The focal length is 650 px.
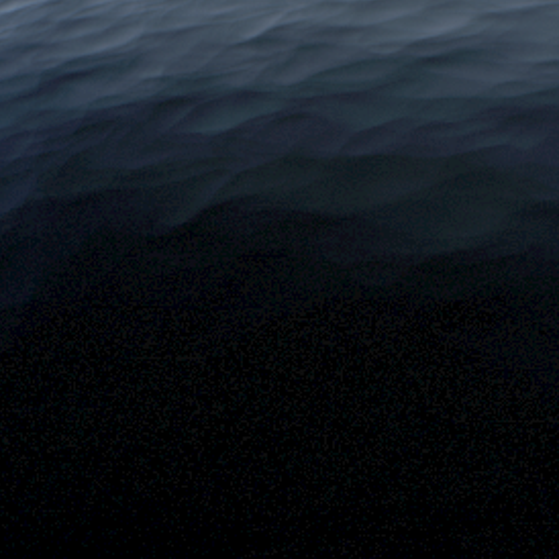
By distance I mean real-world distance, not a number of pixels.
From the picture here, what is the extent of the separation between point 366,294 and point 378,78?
1735cm

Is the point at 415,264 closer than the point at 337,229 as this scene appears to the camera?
Yes

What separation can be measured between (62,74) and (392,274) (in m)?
26.5

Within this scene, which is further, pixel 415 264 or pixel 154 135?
pixel 154 135

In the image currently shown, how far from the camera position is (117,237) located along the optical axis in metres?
26.0

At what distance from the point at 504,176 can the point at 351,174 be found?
229 inches

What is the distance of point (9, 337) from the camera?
21.3 metres

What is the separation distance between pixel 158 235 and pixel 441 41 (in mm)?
21777

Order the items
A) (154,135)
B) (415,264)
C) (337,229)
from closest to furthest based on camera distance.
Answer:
(415,264), (337,229), (154,135)

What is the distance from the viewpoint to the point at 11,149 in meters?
32.6

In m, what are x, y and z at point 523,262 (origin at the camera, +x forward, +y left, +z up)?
(23.76, -7.96, 0.39)

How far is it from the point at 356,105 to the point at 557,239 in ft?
43.1

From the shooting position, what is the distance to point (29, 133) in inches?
1335

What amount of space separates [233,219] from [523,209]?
10633mm

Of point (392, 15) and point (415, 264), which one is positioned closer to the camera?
point (415, 264)

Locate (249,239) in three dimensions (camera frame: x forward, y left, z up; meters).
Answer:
(25.42, 1.23, 1.41)

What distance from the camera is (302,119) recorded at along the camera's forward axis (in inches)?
1307

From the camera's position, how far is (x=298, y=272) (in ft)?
77.9

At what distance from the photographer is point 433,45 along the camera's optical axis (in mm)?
39128

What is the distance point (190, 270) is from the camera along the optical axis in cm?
2404

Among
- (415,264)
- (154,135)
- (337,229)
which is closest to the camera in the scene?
(415,264)

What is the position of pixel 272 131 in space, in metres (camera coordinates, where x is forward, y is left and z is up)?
(32.39, 0.55, 6.74)

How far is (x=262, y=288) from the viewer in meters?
23.1
